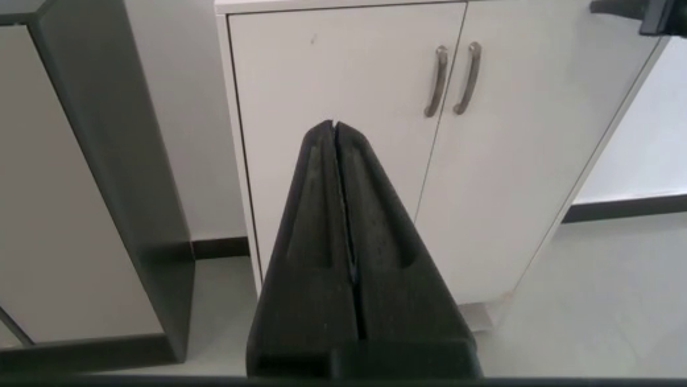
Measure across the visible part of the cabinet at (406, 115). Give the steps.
Actual size: about 51.9 cm
Endpoints: (230, 124), (628, 105)
Size in the image = sqrt((628 - 230)^2 + (124 - 105)^2) = 398 px
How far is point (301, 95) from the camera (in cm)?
50.5
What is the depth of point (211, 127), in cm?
84.4
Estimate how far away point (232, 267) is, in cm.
106.8
